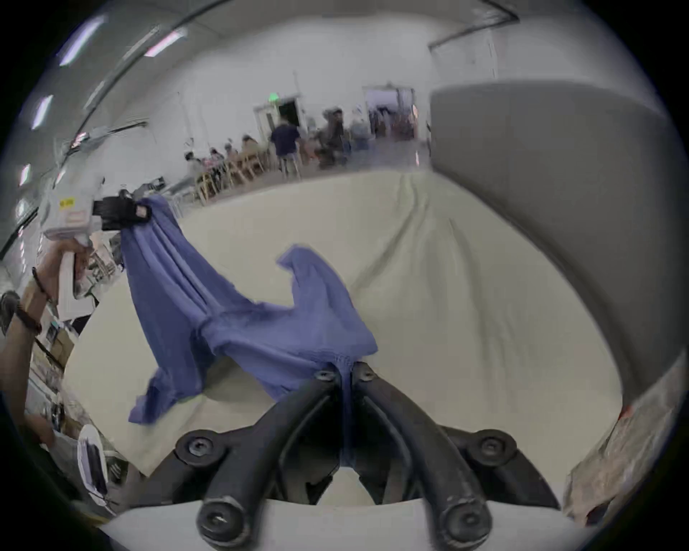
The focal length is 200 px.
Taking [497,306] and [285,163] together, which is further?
[285,163]

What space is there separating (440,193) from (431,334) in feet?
2.546

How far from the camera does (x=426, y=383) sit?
26.7 centimetres

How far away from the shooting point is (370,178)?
1168 millimetres

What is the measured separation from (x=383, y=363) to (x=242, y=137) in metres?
7.525

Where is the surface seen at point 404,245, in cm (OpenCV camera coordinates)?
(16.6, -8.4, 54.7)

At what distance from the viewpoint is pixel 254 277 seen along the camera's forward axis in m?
0.532

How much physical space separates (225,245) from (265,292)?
427mm

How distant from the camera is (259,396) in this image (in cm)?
27.6

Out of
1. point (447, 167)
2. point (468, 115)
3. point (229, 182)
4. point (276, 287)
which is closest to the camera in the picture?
point (276, 287)

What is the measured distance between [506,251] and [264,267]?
708 millimetres

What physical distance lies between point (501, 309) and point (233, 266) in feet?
2.409

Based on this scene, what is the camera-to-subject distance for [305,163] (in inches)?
153.50

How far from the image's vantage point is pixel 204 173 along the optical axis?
377.7 centimetres

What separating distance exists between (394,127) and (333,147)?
3726mm

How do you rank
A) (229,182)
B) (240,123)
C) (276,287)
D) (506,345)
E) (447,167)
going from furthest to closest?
1. (240,123)
2. (229,182)
3. (447,167)
4. (276,287)
5. (506,345)

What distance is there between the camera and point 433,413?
0.229m

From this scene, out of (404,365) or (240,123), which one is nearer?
(404,365)

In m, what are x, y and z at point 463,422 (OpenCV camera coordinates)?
(0.168, 0.208, 0.207)

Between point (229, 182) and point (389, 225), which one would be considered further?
point (229, 182)

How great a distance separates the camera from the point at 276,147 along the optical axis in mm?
3253

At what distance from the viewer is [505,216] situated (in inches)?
22.02

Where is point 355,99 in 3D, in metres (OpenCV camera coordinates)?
(0.335, -5.542, 4.848)
